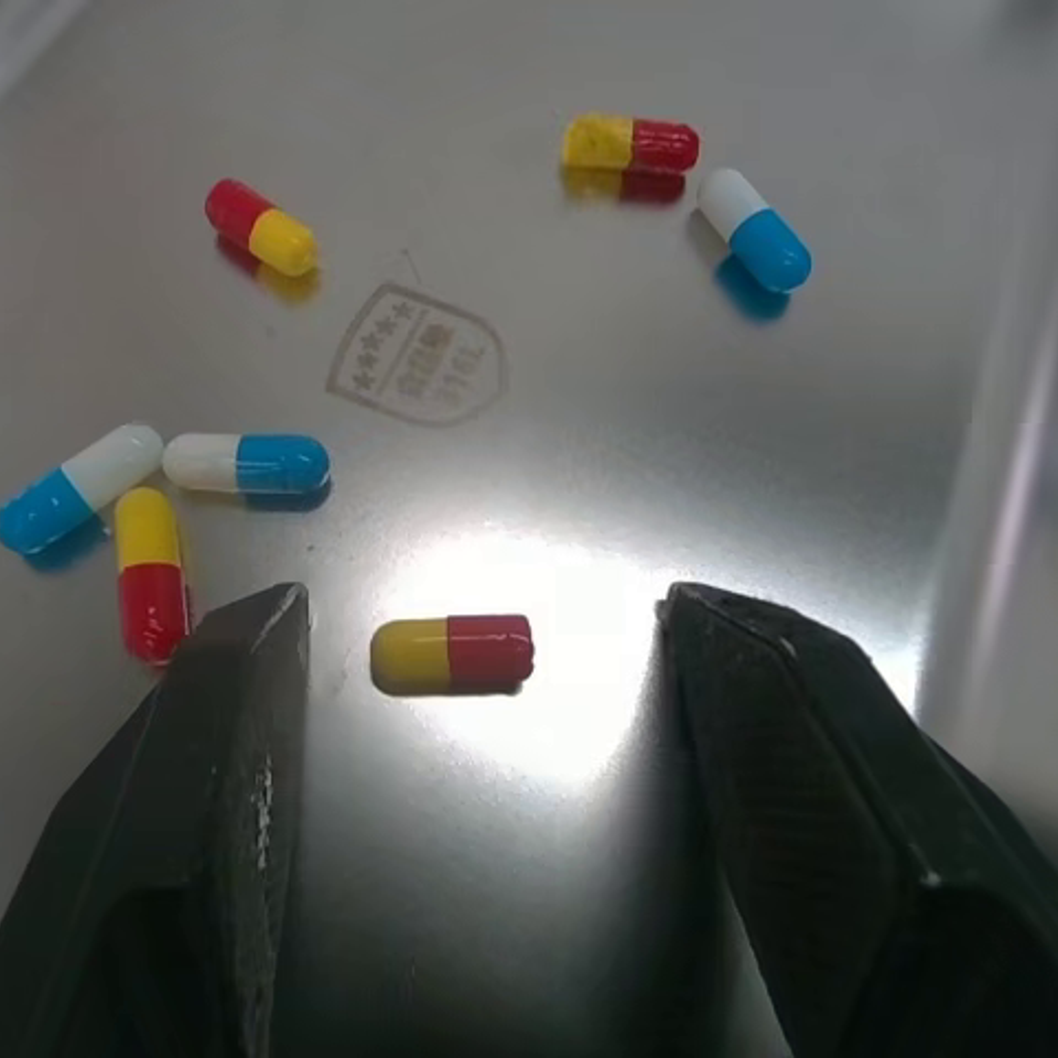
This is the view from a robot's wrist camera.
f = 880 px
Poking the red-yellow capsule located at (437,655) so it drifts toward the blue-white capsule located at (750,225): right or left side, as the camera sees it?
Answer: left
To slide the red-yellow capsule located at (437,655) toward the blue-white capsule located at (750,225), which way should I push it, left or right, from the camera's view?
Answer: right
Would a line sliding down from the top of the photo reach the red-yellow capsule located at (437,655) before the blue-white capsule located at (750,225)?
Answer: no
